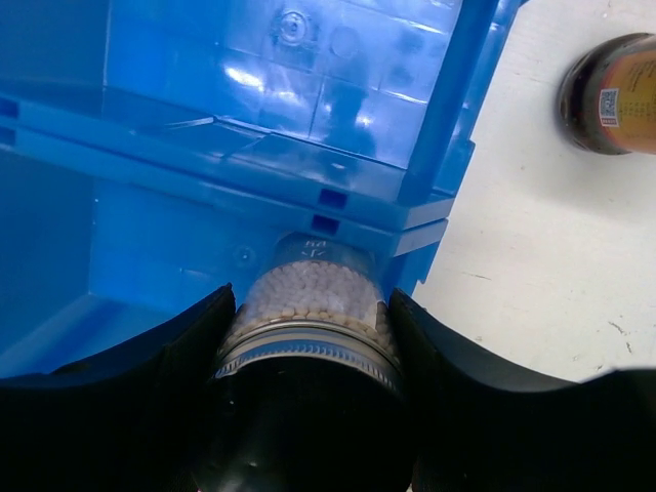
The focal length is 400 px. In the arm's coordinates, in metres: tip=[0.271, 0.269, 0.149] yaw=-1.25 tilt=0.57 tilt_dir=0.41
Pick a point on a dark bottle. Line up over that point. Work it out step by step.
Dark bottle: at (607, 96)
Going straight down, the gripper lands at: (311, 296)
Gap right in the image: about 0.143 m
Gap up in the image: about 0.075 m
Image right, in the arm's axes = (cos(yaw), sin(yaw)) = (cos(-1.25), sin(-1.25)) = (0.315, -0.949)
Image up, in the arm's axes = (-sin(yaw), cos(yaw)) = (0.949, 0.315)
Move = gap right * image right + gap up * image up = 0.143 * (0.315, -0.949) + 0.075 * (0.949, 0.315) = (0.116, -0.112) m
Target = tip + move = (0.271, 0.269) + (0.116, -0.112) = (0.387, 0.157) m
Length of the move = sqrt(0.116^2 + (-0.112)^2) = 0.161 m
Lined up already (within 0.02 m)? 0.161 >= 0.02, so no
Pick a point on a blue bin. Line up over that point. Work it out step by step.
Blue bin: at (342, 122)
Going straight down, the gripper lands at: (311, 296)
Gap right in the image: about 0.008 m
Gap up in the image: about 0.061 m
Image right, in the arm's axes = (cos(yaw), sin(yaw)) = (cos(-1.25), sin(-1.25)) = (0.315, -0.949)
Image up, in the arm's axes = (-sin(yaw), cos(yaw)) = (0.949, 0.315)
Move = gap right * image right + gap up * image up = 0.008 * (0.315, -0.949) + 0.061 * (0.949, 0.315) = (0.060, 0.012) m
Target = tip + move = (0.271, 0.269) + (0.060, 0.012) = (0.331, 0.281) m
Length of the move = sqrt(0.060^2 + 0.012^2) = 0.061 m
Lined up already (within 0.02 m)? 0.061 >= 0.02, so no
